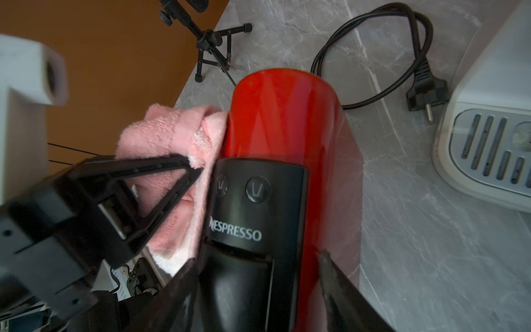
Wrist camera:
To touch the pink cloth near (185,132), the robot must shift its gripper 5.4 cm left, 4.7 cm up and 6.4 cm forward.
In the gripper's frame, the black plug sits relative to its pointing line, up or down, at 5.8 cm up.
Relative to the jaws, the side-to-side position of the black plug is 19.1 cm right.
